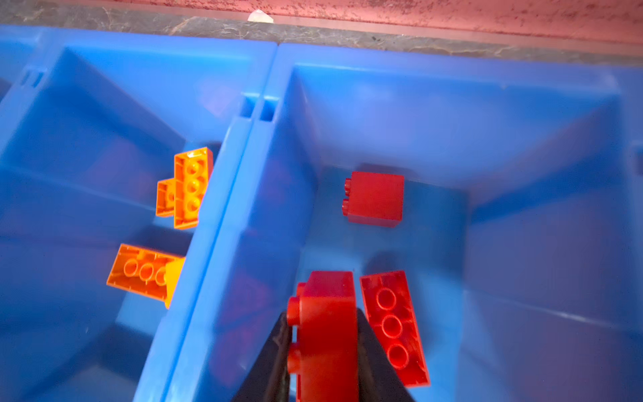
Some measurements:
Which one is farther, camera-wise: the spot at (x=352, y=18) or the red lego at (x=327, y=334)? I think the spot at (x=352, y=18).
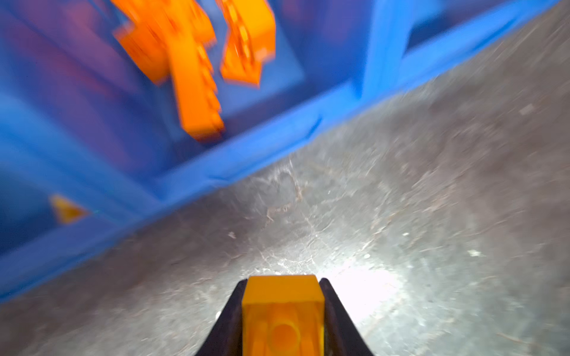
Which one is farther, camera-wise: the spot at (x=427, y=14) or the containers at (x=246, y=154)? I think the spot at (x=427, y=14).
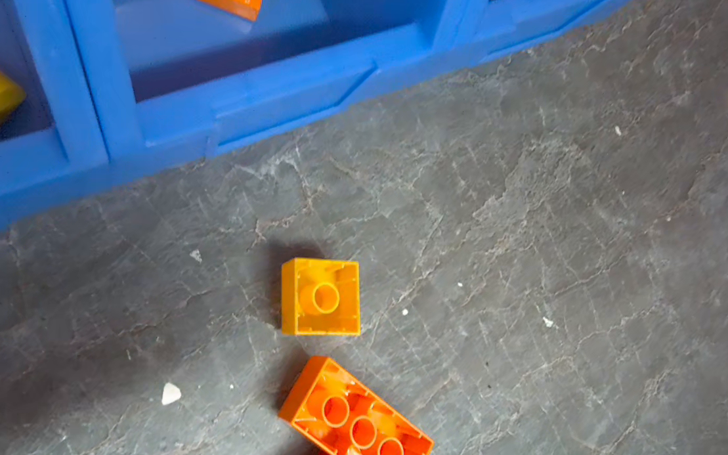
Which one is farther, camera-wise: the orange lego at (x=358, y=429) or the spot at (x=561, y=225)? I think the spot at (x=561, y=225).
